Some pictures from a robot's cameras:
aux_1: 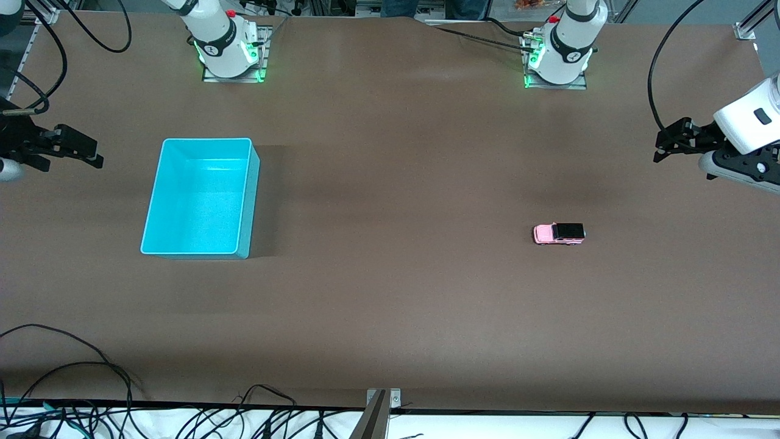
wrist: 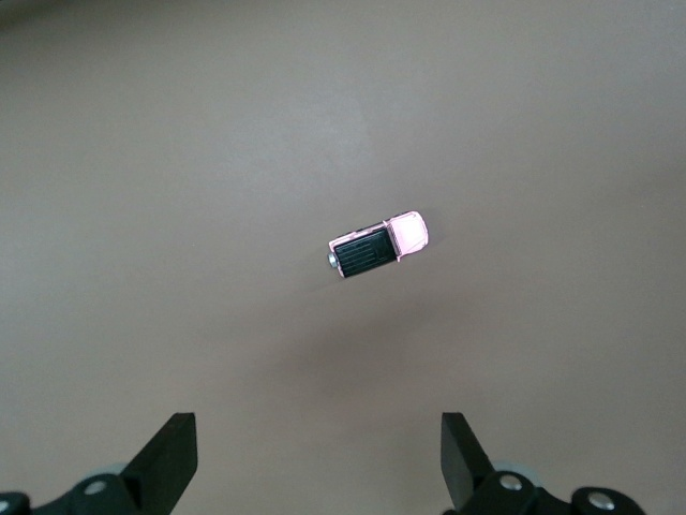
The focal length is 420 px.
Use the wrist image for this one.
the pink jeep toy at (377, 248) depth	530 millimeters
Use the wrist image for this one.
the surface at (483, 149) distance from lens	543 millimeters
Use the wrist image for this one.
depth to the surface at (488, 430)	605 millimeters
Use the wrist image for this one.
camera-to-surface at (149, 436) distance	598 millimeters
